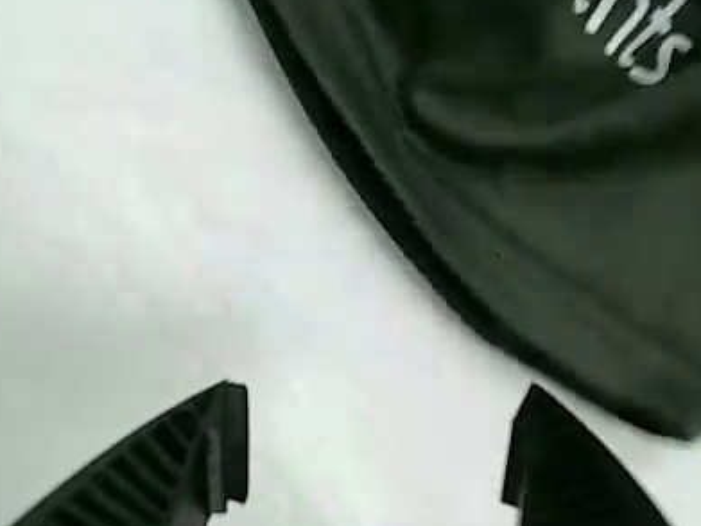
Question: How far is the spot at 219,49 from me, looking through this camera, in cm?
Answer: 20.6 cm

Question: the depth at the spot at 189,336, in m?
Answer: 0.224 m

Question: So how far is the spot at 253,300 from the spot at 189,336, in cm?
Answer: 2.2 cm

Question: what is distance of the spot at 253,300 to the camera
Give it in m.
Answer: 0.219 m

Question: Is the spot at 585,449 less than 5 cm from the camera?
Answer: nope

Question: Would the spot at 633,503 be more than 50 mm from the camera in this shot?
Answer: yep

